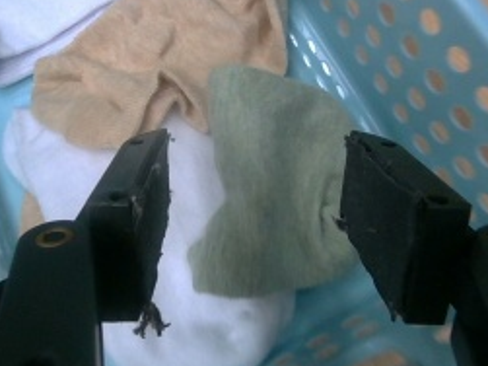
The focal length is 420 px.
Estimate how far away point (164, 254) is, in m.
0.164
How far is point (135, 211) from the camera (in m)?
0.076
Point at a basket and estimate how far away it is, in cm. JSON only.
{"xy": [399, 43], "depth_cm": 15.3}
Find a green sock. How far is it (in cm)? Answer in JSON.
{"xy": [275, 248], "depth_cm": 14.8}
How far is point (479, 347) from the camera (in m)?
0.063
